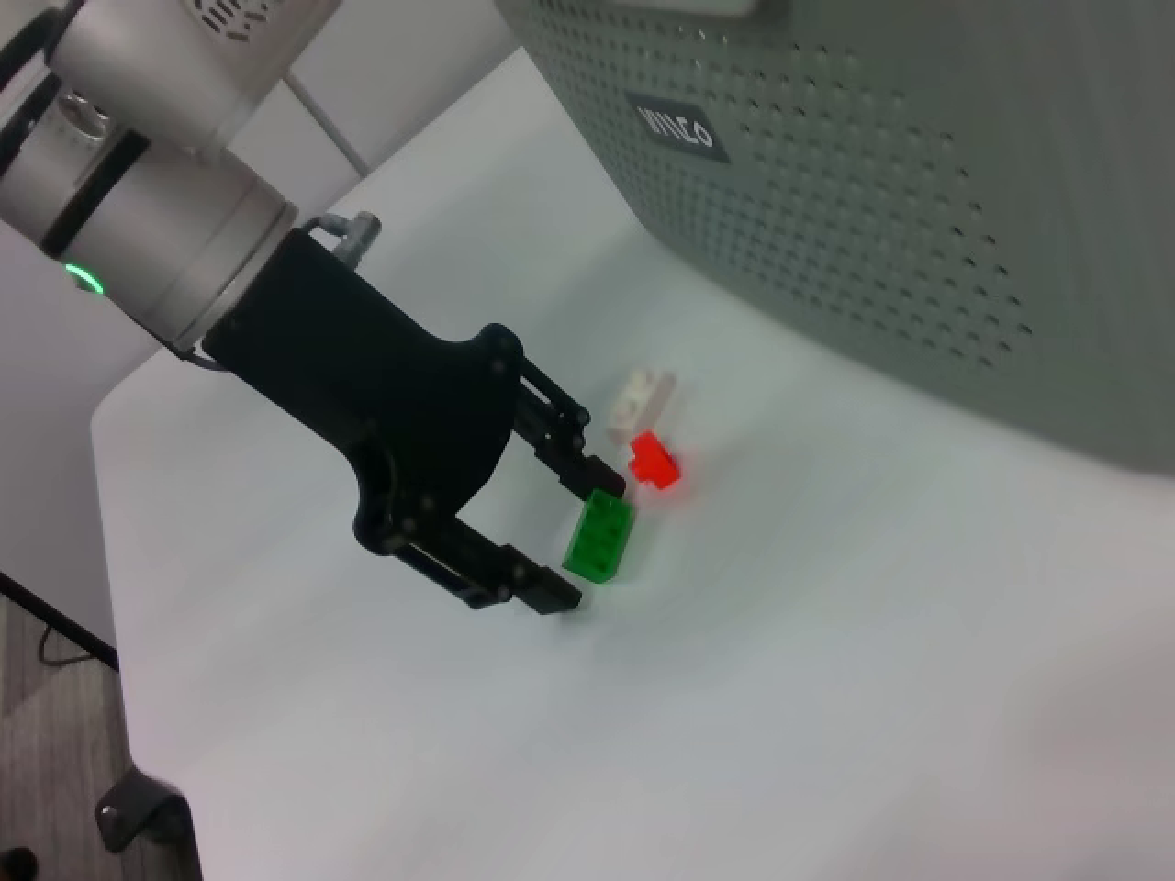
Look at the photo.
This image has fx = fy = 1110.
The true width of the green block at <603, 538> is 0.8 in.
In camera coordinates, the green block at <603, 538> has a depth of 15.6 in.
